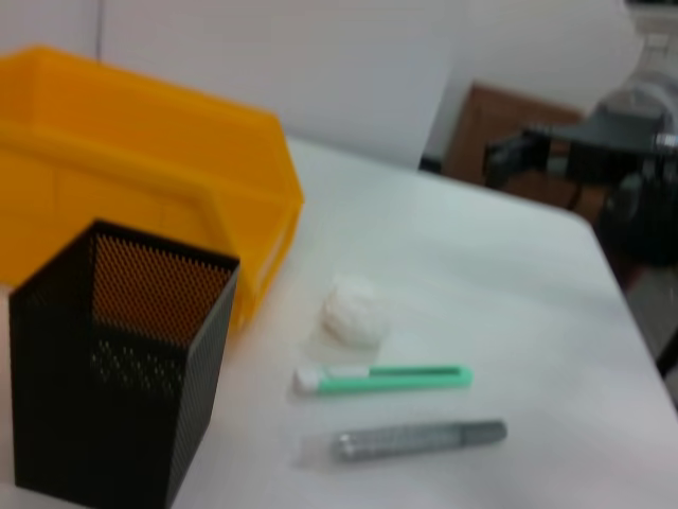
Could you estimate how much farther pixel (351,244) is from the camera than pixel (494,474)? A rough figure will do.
212 mm
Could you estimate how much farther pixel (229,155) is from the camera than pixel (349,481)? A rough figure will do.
133 mm
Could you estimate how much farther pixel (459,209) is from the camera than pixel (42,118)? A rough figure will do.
247 mm
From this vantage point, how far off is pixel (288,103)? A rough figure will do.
793 mm
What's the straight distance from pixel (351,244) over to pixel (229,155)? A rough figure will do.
158 mm
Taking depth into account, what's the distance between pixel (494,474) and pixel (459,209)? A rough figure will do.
398 mm
